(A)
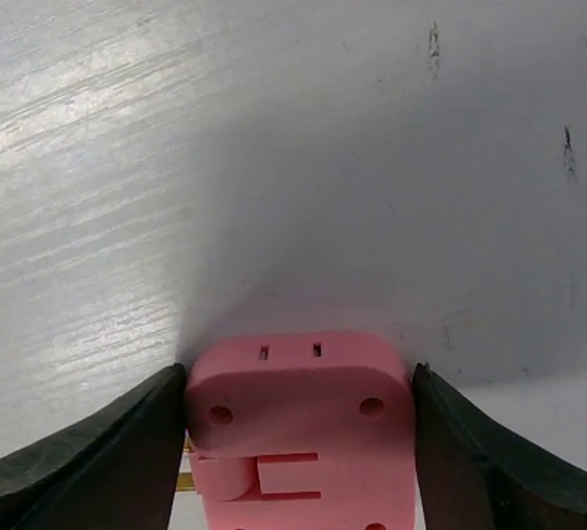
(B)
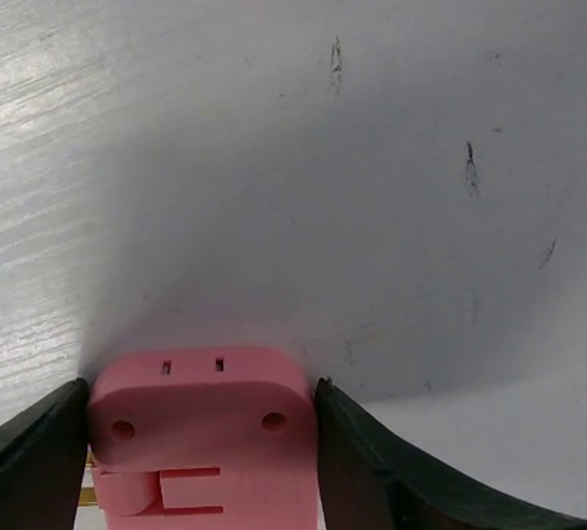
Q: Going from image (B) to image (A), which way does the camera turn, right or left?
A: left
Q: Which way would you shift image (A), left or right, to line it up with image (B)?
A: left
